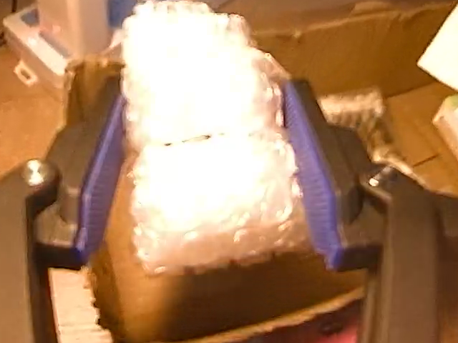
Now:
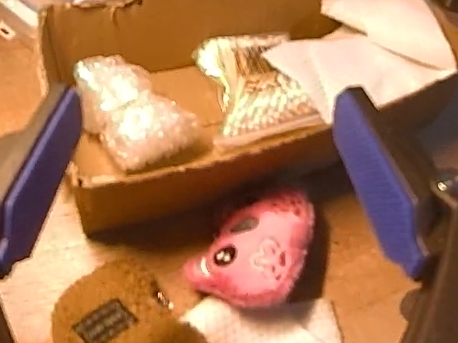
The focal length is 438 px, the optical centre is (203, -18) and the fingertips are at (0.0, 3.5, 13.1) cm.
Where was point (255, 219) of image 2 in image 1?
out of view
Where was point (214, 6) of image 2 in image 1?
[294, 60]
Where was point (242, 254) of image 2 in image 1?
out of view
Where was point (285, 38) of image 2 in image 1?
[376, 99]
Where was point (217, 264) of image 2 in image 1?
out of view
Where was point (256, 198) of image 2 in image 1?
[344, 326]
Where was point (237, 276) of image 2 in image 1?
out of view
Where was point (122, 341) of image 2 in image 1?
out of view
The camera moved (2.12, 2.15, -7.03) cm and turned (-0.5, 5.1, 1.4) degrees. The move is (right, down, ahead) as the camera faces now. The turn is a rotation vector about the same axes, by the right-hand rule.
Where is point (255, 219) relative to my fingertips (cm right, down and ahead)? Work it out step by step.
Same point in image 1: out of view, so can't triangulate
Depth by eye ~ 18.6 cm
Right of the camera ~ 2.5 cm
Down from the camera ~ 11.3 cm
From the fingertips = (right, down, depth) - fingertips = (2.5, 11.3, 18.6) - (0.0, 3.5, 13.1) = (2.5, 7.8, 5.5) cm
Would closing now pinch that exact spot? no
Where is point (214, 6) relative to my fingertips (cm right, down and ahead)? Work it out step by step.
Same point in image 1: (294, 60)
Lens distortion: small
Corrected for the turn = (294, 60) rotated by (0.5, -5.1, -1.4) degrees = (256, 53)
Disparity in y = 53 - 6 = 47 px
Pixels from centre = 53 - (-18) = 71 px
Depth = (focal length * move down - pixels from centre * move ahead) / disparity = (438 * 2.15 - 71 * (-7.03)) / 47 = (941.7 - (-499.13)) / 47 = 1440.83 / 47 = 30.7 cm
Right of the camera = (x - centre x) * depth / focal length = (214 - 203) * 30.7 / 438 = 0.8 cm
Down from the camera = (y - centre y) * depth / focal length = (6 - (-18)) * 30.7 / 438 = 1.7 cm
From the fingertips = (right, down, depth) - fingertips = (0.8, 1.7, 30.7) - (0.0, 3.5, 13.1) = (0.8, -1.8, 17.6) cm
Would closing now pinch that exact spot? no
